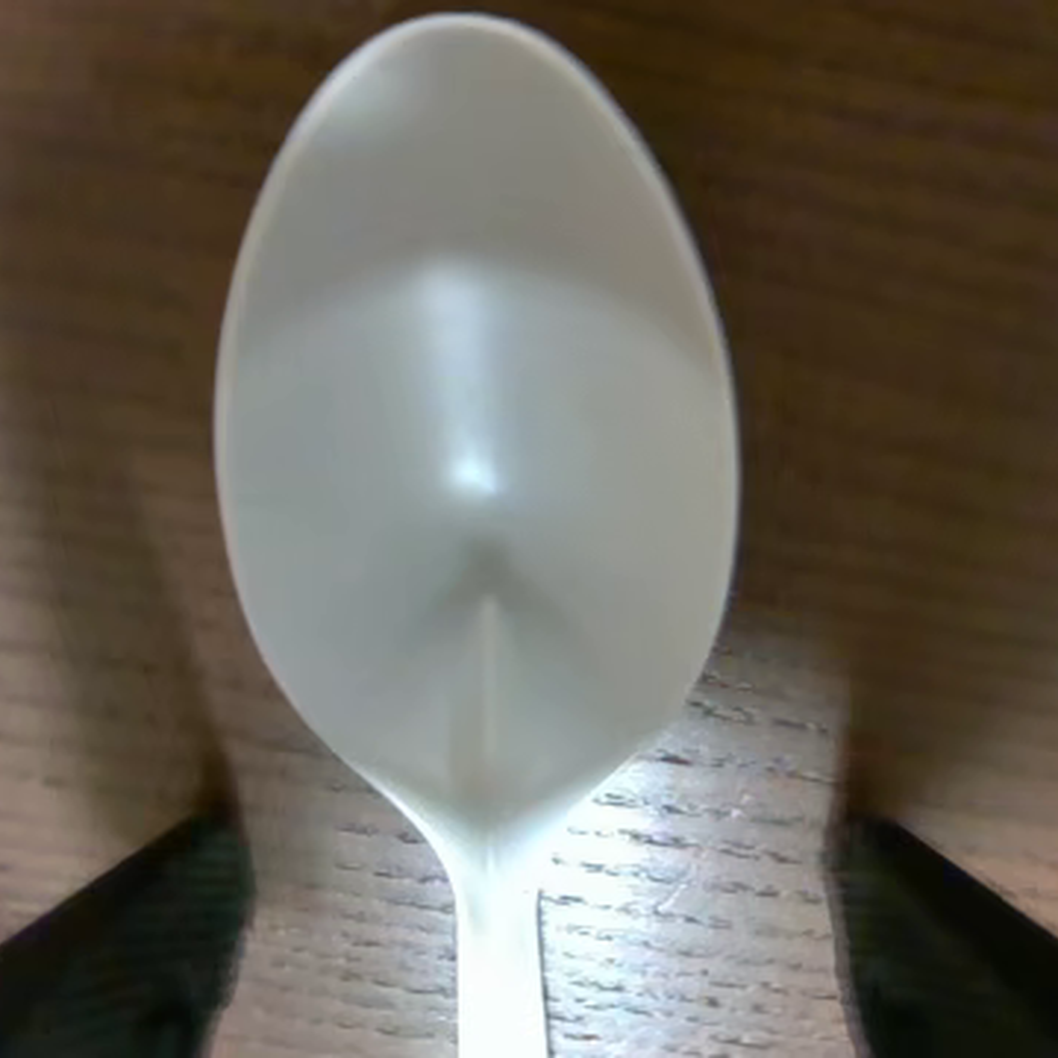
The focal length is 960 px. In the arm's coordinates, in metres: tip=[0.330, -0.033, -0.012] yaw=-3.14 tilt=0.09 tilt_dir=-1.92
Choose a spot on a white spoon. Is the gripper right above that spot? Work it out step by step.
White spoon: at (477, 407)
Spot straight below the gripper: (516, 868)
Error right in the image ≈ -0.004 m
Error up in the image ≈ 0.049 m
Image right, in the arm's axes = (cos(yaw), sin(yaw)) = (cos(-3.14), sin(-3.14)) = (-1.000, -0.002)
Image up, in the arm's axes = (-sin(yaw), cos(yaw)) = (0.002, -1.000)
Move = error right × image right + error up × image up = -0.004 × (-1.000, -0.002) + 0.049 × (0.002, -1.000) = (0.004, -0.049) m
Target = tip + move = (0.330, -0.033) + (0.004, -0.049) = (0.334, -0.082) m
Distance to move = √(0.004² + (-0.049)²) = 0.049 m
Lined up (within 0.02 m)? 0.049 ≥ 0.02, so no
